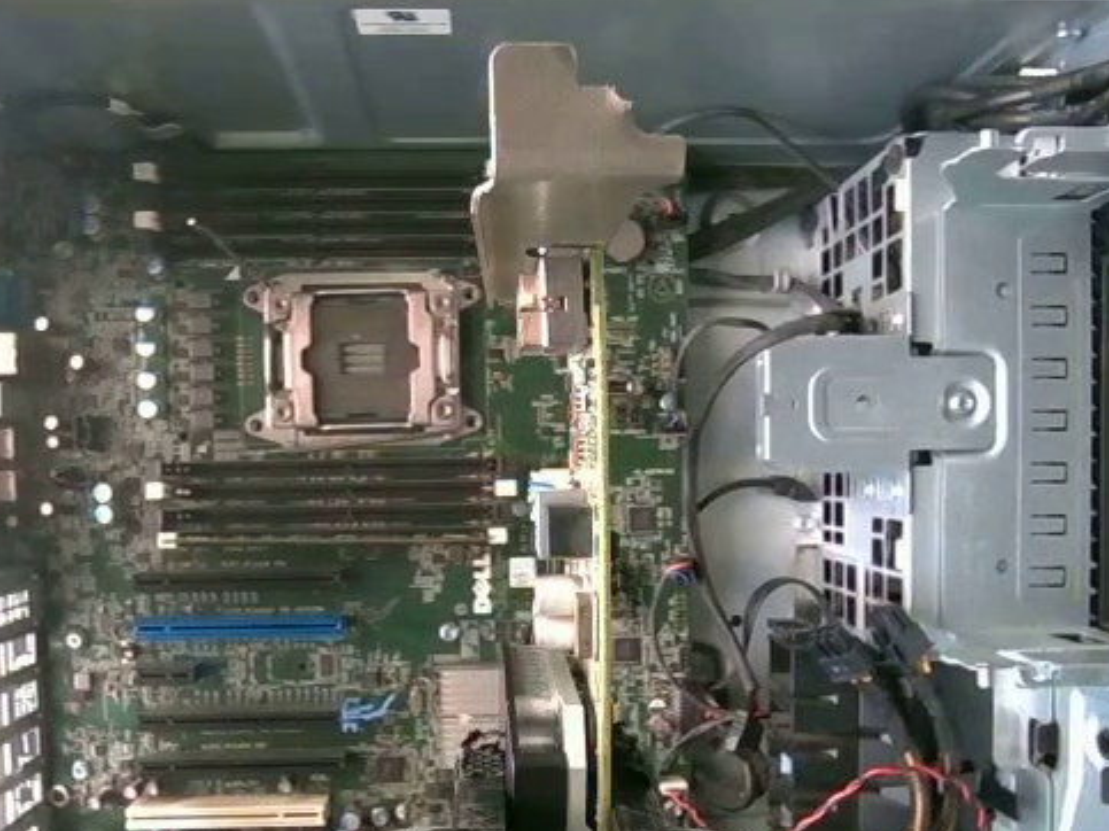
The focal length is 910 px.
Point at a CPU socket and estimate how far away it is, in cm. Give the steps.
Pixel: (359, 345)
Edge pixels: (266, 360), (459, 357)
Size in pixels = √((459 − 266)² + (360 − 357)²) = 193 px
Real size ≈ 8.3 cm
Depth = focal length × real size / size in pixels = 910 × 8.3 / 193 = 39.1 cm
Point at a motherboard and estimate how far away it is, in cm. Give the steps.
Pixel: (318, 474)
Edge pixels: (19, 522), (680, 522)
Size in pixels = 680 − 19 = 661 px
Real size ≈ 28.9 cm
Depth = focal length × real size / size in pixels = 910 × 28.9 / 661 = 39.8 cm
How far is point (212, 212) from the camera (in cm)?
38.9
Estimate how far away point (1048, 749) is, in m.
0.320
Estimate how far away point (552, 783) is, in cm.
12.7
